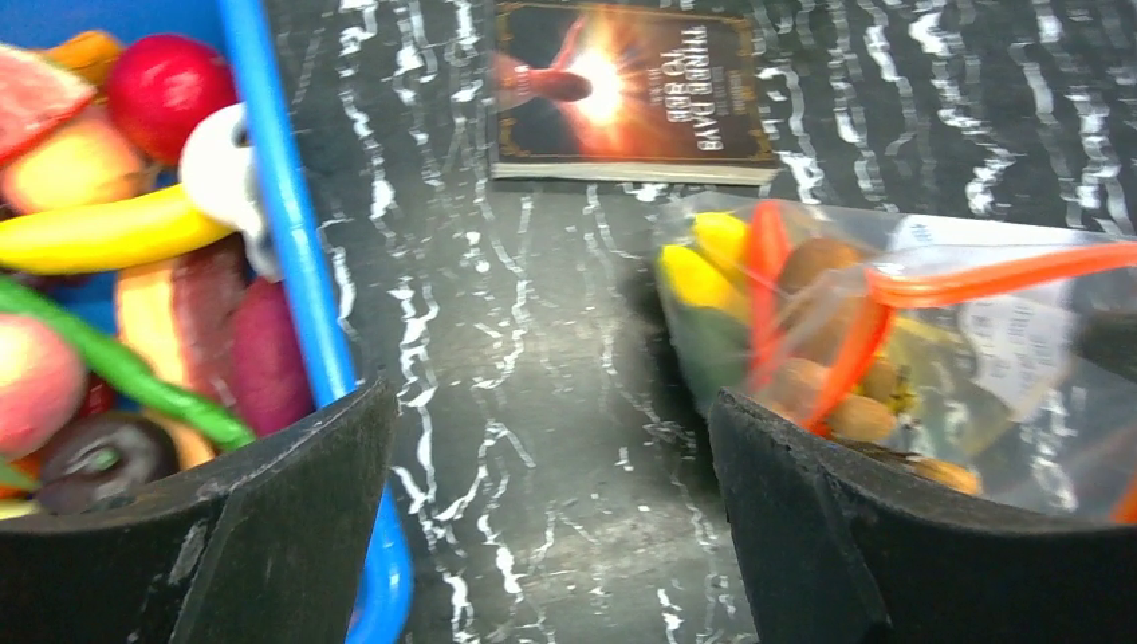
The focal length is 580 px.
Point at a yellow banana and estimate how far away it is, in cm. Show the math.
Location: (111, 235)
Edge pixels: (108, 203), (121, 267)
Apparent size = sqrt((121 - 108)^2 + (267 - 203)^2) = 65 px
Physical size: about 3.5 cm
Depth = focal length * physical size / apparent size = 580 * 3.5 / 65 = 31.2 cm
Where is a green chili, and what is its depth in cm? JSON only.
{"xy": [111, 358], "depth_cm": 30.7}
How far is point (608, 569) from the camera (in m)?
0.376
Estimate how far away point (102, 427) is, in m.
0.278
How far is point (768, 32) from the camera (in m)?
0.472
